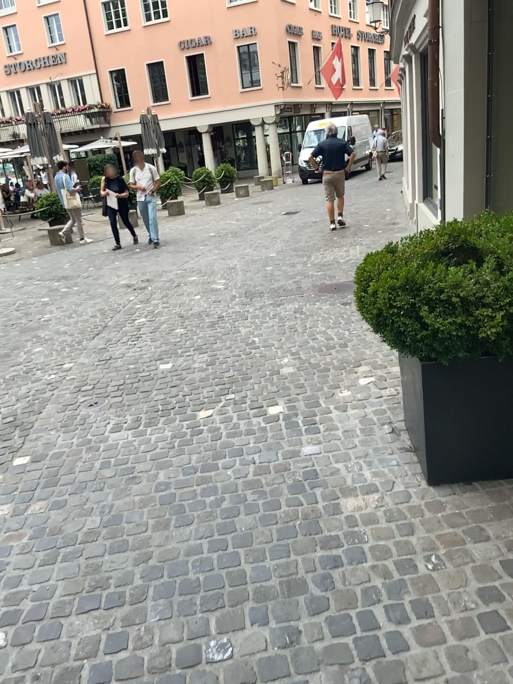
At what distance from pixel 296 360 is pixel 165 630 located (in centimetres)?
261

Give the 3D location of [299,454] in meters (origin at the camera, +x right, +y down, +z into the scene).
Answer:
(0.24, 0.64, 3.06)

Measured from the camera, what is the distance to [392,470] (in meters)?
2.78

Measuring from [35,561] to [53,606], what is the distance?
334 mm

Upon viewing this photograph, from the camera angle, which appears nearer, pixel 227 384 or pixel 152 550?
pixel 152 550

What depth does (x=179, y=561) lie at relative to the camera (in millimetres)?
2336

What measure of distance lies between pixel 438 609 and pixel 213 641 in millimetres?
763

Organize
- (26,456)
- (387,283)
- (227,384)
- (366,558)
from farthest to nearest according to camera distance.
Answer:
1. (227,384)
2. (26,456)
3. (387,283)
4. (366,558)

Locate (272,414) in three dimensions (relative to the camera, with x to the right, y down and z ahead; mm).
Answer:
(108, 499, 3574)

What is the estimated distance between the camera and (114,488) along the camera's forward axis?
2.94 meters

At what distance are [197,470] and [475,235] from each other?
180 centimetres

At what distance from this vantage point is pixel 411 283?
2350 millimetres

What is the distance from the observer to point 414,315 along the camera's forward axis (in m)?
2.35

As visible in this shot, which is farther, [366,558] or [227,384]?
[227,384]

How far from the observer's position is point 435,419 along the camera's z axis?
8.09ft

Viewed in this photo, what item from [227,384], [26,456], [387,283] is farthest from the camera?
[227,384]

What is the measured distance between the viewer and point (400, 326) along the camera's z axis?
2.39 meters

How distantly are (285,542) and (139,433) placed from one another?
4.90 feet

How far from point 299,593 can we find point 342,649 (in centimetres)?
29

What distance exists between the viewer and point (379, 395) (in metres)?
3.62

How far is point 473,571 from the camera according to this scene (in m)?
2.06

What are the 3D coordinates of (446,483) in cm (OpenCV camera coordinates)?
(85, 67, 255)

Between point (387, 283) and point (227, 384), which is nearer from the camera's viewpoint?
point (387, 283)
